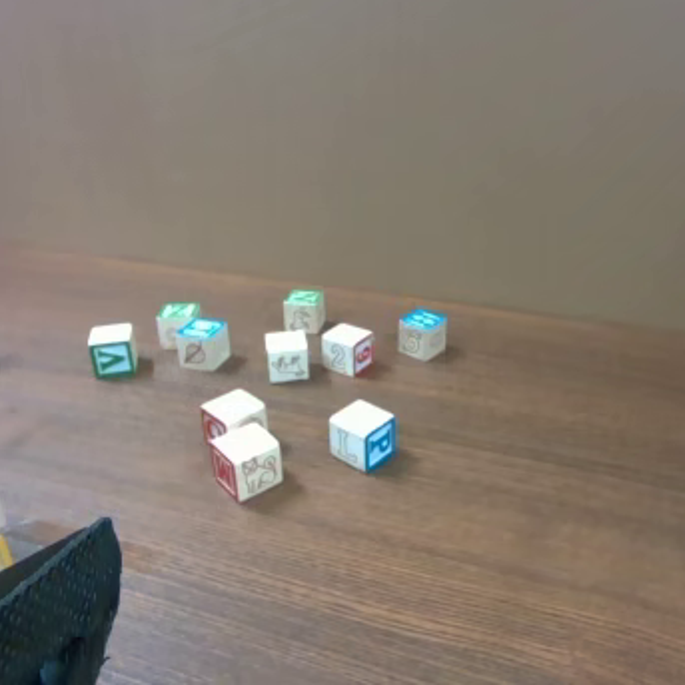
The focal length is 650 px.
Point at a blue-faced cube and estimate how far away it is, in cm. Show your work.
Position in the image: (362, 424)
Edges: (363, 402), (363, 470)
Span in the image = 470 − 402 = 68 px
True span ≈ 4.2 cm
Distance from the camera = focal length × true span ÷ span in the image = 650 × 4.2 ÷ 68 = 40.1 cm
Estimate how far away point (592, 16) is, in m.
0.520
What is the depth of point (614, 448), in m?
0.433
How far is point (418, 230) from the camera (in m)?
0.634
